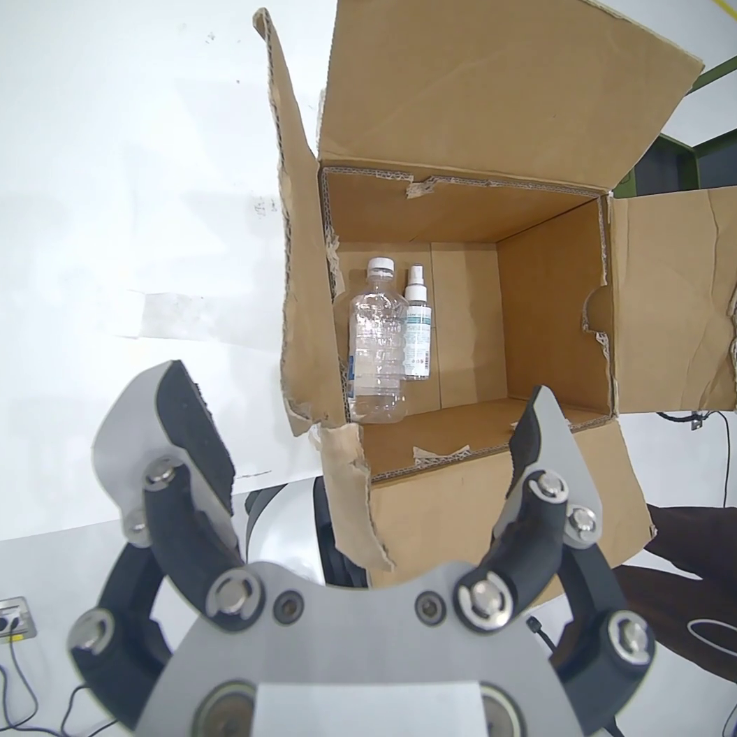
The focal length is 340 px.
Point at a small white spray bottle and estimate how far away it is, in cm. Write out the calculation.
Position in the image: (416, 328)
Edges: (417, 379), (418, 264)
Span in pixels = sqrt((418 - 417)**2 + (379 - 264)**2) = 115 px
Physical span ~ 13.9 cm
Depth = focal length * physical span / span in pixels = 340 * 13.9 / 115 = 41.1 cm
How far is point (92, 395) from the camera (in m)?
0.318
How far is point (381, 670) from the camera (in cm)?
4.9
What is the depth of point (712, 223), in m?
0.308
